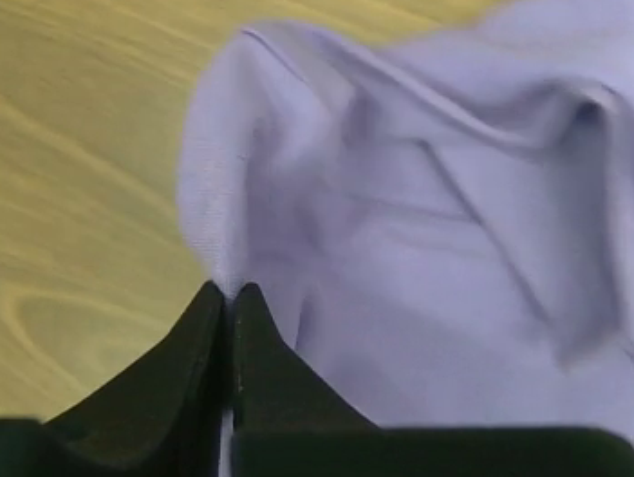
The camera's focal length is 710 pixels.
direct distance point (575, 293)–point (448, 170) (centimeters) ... 4.5
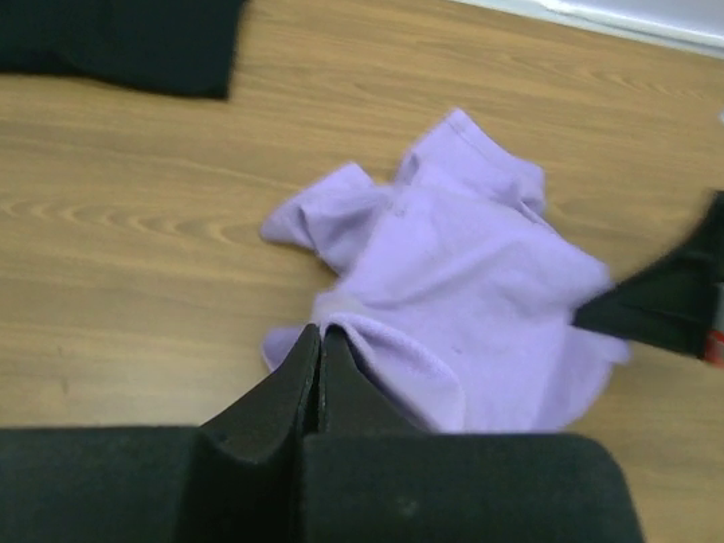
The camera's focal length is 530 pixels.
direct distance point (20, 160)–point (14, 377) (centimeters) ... 17.1
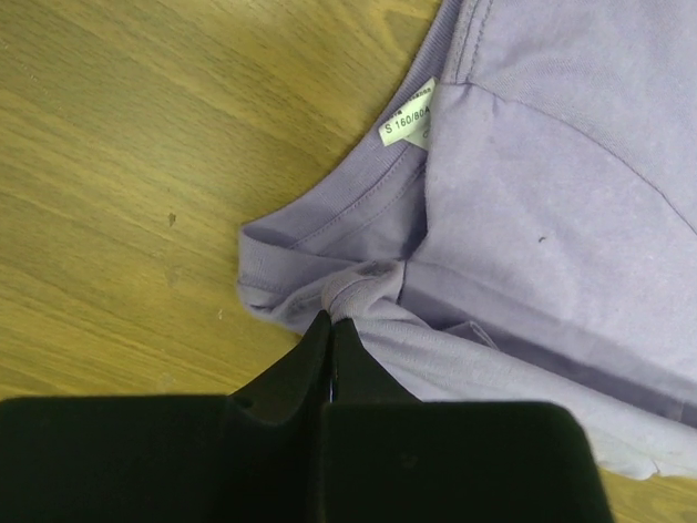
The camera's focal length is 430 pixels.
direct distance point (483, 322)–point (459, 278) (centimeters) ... 2.9
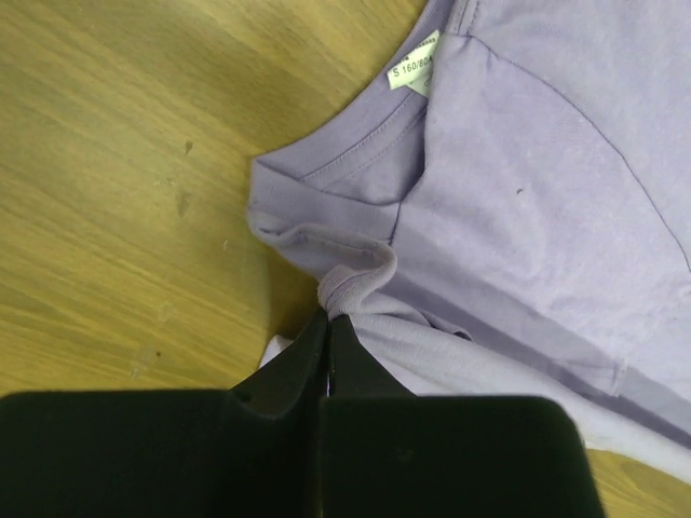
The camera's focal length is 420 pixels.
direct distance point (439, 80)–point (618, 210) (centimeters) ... 13.5
